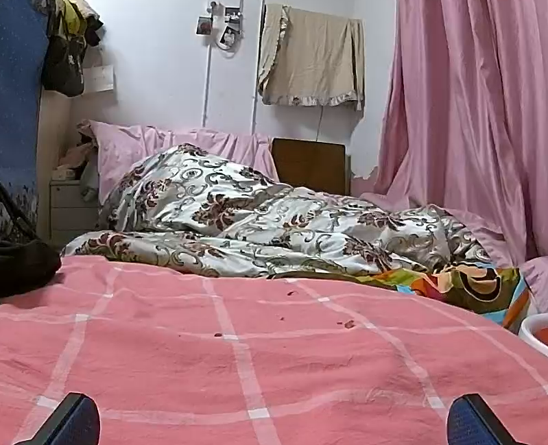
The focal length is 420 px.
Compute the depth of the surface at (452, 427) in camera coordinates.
10.5 centimetres
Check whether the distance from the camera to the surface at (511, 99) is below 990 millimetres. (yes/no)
no
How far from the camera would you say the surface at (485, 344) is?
29.9 centimetres
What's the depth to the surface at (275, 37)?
275.2 centimetres
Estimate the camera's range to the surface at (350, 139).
304.0 centimetres
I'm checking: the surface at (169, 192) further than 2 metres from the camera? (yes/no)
no
